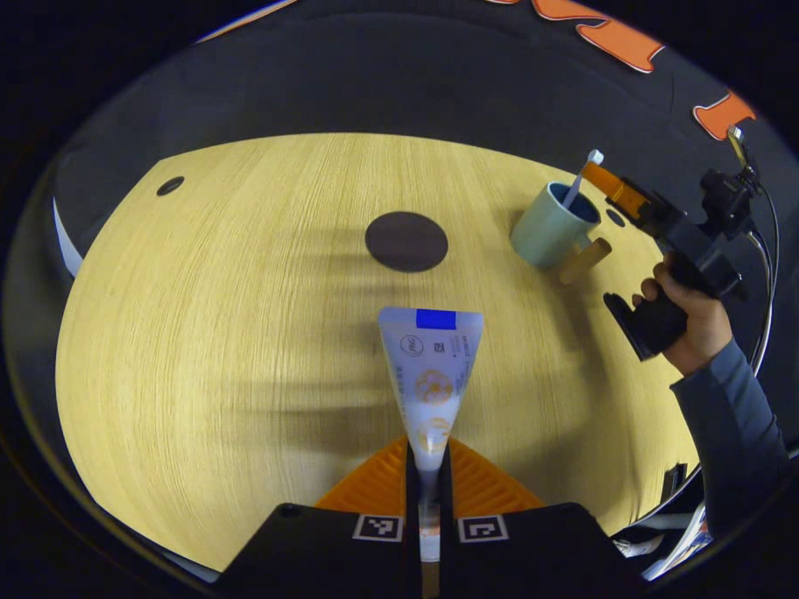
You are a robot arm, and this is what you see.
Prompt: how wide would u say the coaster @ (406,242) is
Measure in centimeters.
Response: about 10.4 centimeters

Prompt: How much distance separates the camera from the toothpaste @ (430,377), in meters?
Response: about 0.123 meters

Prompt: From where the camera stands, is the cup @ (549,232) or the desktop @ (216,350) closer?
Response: the desktop

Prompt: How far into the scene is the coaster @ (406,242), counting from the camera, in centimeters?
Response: about 32.5 centimeters

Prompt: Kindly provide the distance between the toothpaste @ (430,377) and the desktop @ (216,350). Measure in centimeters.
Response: about 22.8 centimeters

